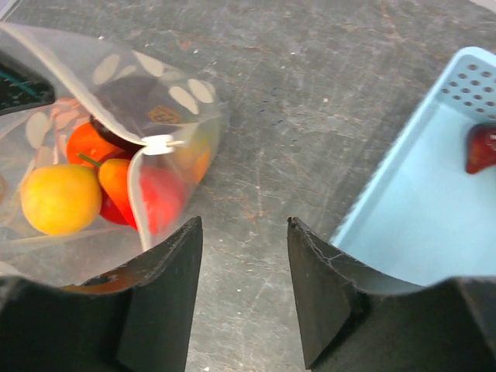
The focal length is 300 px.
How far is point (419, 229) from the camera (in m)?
0.35
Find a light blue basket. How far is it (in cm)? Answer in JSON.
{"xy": [419, 225], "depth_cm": 35.4}
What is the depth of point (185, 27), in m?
0.42
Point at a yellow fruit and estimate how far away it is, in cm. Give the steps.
Pixel: (60, 195)
Edge pixels: (57, 165), (65, 234)
Span in pixels = √((65 - 57)² + (234 - 165)²) = 69 px
True span ≈ 5.8 cm
Depth = focal length · true span / span in pixels = 300 · 5.8 / 69 = 25.2 cm
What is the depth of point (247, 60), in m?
0.41
